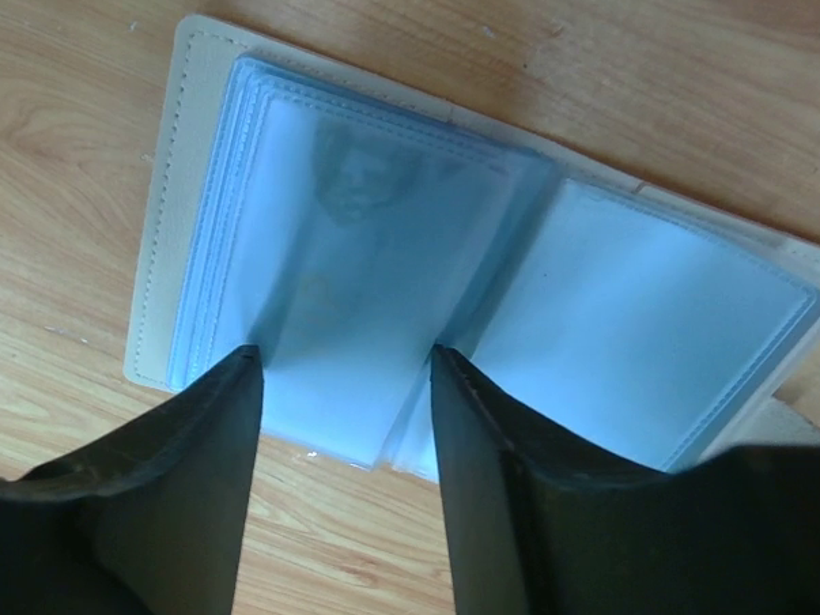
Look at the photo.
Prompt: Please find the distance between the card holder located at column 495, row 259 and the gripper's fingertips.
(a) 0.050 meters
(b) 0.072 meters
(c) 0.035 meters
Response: (a) 0.050 meters

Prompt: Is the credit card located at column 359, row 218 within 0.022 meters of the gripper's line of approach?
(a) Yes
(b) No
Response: (b) No

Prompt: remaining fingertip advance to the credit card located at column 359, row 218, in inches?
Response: 0.6 inches.

